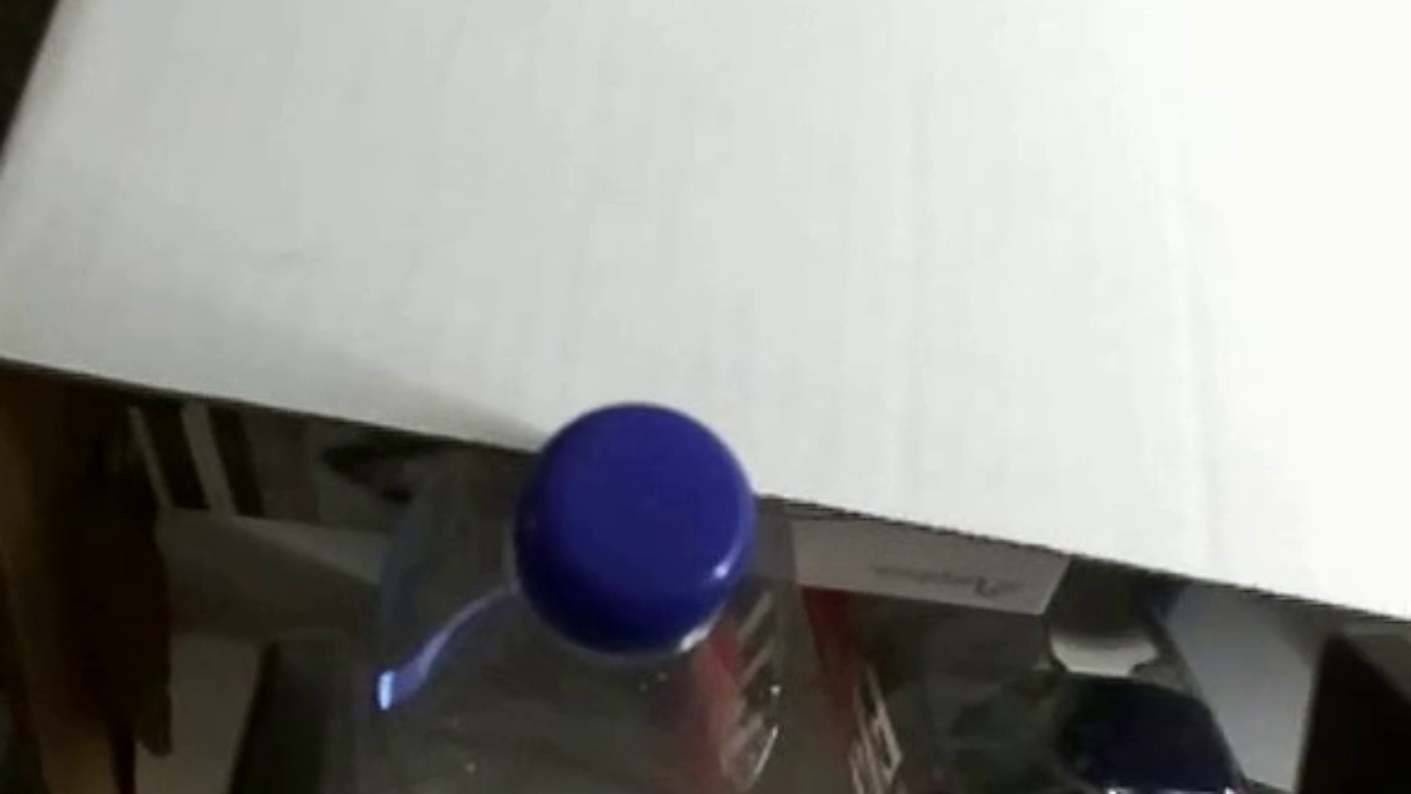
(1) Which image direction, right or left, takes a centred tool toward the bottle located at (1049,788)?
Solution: Right.
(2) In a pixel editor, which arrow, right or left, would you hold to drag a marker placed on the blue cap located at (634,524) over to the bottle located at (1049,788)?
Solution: Right.
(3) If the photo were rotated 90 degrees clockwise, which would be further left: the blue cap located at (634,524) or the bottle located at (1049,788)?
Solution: The bottle.
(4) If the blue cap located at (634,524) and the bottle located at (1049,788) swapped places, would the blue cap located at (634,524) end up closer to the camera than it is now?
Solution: No.
